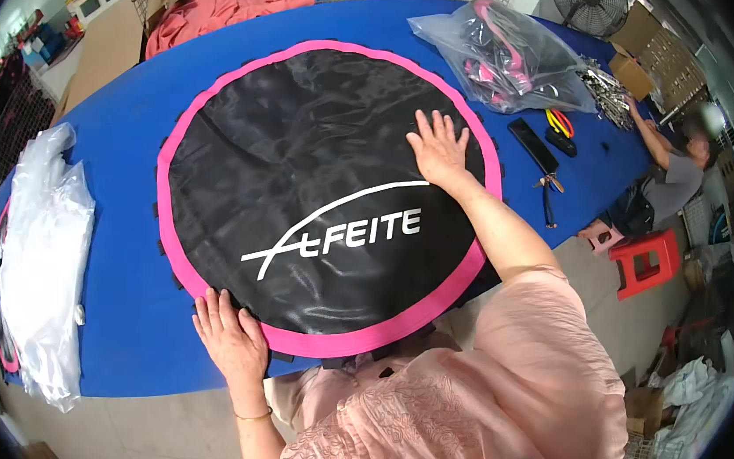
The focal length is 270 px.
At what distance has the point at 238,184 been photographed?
46.3 cm

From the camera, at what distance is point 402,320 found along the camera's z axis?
416 mm

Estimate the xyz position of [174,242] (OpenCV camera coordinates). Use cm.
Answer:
(-36.2, 3.0, 41.7)

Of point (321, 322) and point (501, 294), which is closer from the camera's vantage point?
point (501, 294)

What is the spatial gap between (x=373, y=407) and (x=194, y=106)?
68.6 cm

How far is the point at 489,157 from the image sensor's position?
1.744 ft

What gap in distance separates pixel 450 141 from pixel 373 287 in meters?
0.32

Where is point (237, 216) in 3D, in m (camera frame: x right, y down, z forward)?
(-0.231, -0.021, 0.446)

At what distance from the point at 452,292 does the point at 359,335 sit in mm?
168

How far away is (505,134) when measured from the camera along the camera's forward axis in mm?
569

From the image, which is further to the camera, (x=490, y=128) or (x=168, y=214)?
(x=490, y=128)

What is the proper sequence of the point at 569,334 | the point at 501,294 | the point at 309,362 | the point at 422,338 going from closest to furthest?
the point at 569,334, the point at 501,294, the point at 309,362, the point at 422,338

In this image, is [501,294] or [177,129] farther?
[177,129]

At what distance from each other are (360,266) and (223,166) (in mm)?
329

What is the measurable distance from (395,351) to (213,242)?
381 mm

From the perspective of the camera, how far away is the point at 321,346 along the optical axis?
395mm

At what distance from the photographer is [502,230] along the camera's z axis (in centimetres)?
37.0

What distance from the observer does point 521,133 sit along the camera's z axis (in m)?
0.70

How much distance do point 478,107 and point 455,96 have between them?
0.07 meters

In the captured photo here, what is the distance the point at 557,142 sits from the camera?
0.59 m

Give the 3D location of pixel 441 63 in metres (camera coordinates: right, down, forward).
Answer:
(0.214, -0.464, 0.636)

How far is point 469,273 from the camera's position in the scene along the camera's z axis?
1.466 ft

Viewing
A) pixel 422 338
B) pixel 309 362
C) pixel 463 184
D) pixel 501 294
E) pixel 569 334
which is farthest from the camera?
pixel 422 338
